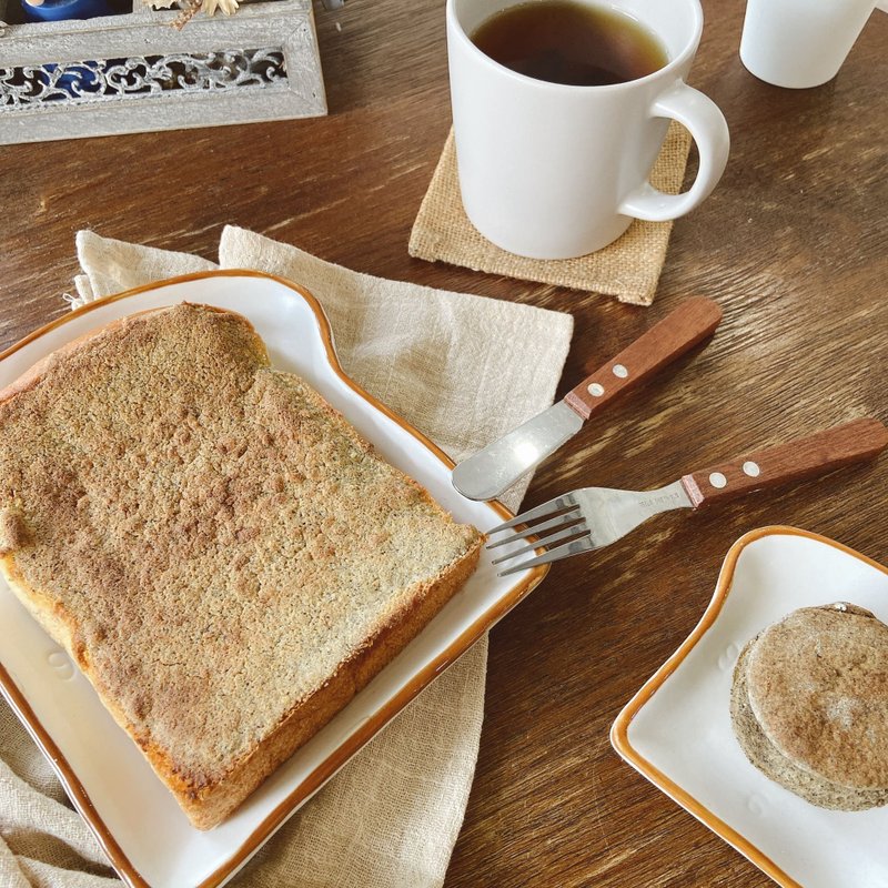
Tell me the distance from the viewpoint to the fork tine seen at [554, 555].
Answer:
approx. 468 millimetres
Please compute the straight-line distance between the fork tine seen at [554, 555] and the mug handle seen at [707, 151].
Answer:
approx. 161 millimetres
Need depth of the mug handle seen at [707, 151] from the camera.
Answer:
approx. 503 millimetres
